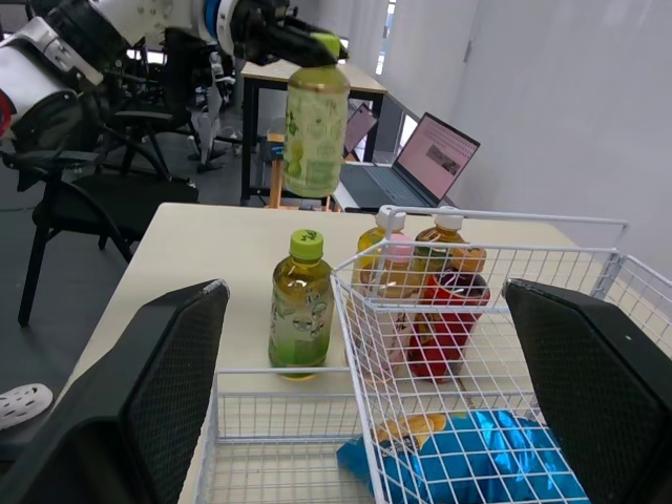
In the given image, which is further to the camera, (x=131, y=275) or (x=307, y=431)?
(x=131, y=275)

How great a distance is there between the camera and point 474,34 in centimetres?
132.0

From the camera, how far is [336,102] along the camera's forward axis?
0.365 meters

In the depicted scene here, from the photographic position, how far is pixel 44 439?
5.2 cm

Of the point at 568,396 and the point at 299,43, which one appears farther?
the point at 299,43

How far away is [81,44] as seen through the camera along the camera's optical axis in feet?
1.152

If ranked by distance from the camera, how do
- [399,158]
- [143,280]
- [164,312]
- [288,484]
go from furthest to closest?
[399,158], [143,280], [288,484], [164,312]

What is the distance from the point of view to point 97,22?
0.351m

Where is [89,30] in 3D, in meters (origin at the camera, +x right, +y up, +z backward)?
(-0.214, 0.193, -0.350)

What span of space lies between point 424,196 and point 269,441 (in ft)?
3.061

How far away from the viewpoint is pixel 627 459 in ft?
0.207

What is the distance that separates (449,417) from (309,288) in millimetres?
159

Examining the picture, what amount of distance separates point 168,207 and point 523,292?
69.0 cm

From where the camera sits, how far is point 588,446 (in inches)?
2.82

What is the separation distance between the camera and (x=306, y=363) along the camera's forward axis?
407 millimetres

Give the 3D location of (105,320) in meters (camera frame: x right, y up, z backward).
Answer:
(-0.258, -0.074, -0.452)

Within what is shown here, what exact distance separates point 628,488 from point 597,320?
0.026 meters
